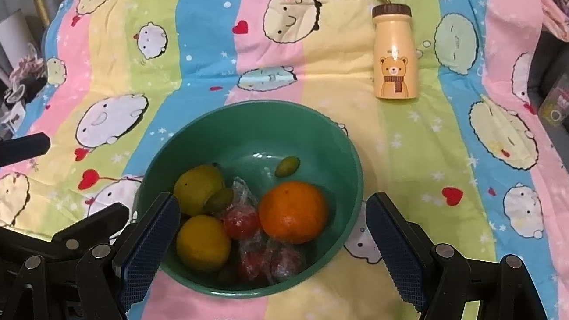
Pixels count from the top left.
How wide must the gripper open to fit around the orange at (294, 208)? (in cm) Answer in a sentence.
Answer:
For the orange at (294, 208), the width is 6.4 centimeters.
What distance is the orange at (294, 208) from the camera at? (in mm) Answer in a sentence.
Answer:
Seen from the camera, the orange at (294, 208) lies at a depth of 229 millimeters.
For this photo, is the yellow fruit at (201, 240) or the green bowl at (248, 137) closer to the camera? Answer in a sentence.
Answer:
Of the yellow fruit at (201, 240) and the green bowl at (248, 137), the lower depth value goes to the yellow fruit.
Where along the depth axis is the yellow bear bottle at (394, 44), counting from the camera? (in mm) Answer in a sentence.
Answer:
From the viewpoint of this photo, the yellow bear bottle at (394, 44) is 347 millimeters away.
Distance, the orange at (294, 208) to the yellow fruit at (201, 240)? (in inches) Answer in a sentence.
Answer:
Measured point to point, the orange at (294, 208) and the yellow fruit at (201, 240) are 3.5 inches apart.
